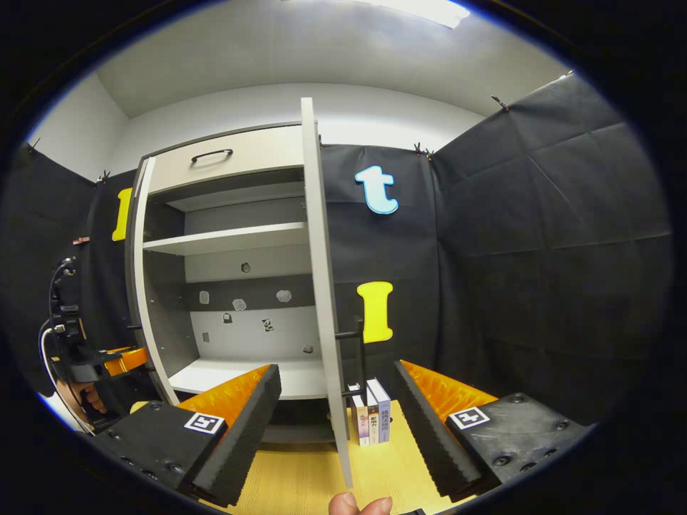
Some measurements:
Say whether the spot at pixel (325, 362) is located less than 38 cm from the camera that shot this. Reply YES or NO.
YES
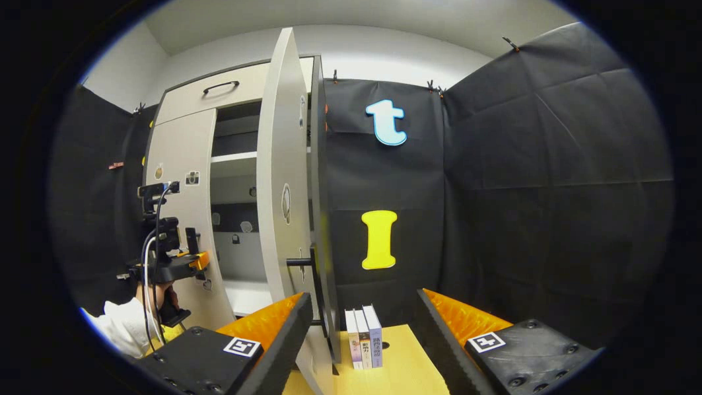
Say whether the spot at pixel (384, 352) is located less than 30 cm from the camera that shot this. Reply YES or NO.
NO
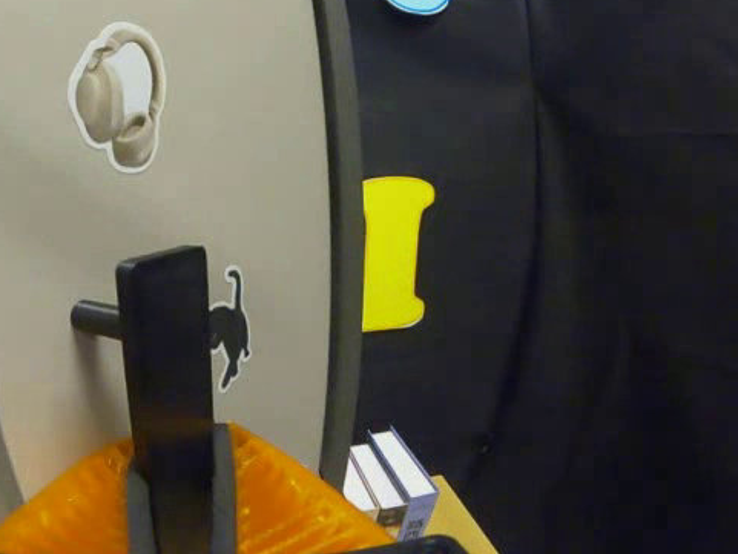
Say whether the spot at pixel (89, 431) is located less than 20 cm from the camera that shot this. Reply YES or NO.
YES
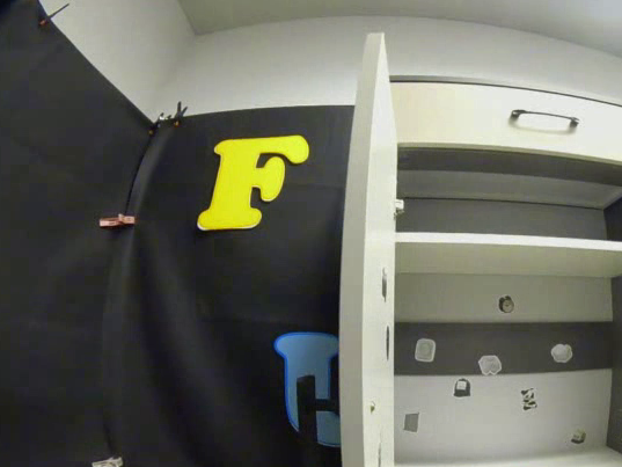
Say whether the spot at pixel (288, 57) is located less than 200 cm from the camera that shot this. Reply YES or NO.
YES
